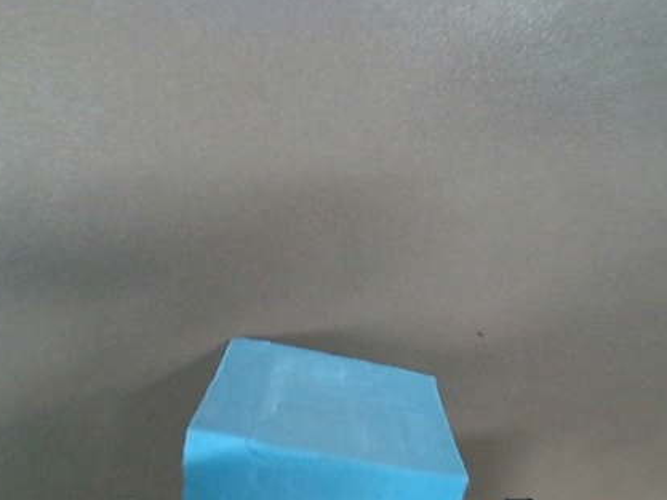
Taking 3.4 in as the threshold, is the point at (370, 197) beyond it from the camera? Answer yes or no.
yes
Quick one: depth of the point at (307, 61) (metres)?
0.166 m
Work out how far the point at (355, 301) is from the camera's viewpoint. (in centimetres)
18.0 cm
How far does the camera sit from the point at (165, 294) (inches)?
7.1 in
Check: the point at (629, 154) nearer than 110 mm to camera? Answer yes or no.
no
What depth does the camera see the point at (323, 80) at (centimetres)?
16.7 cm
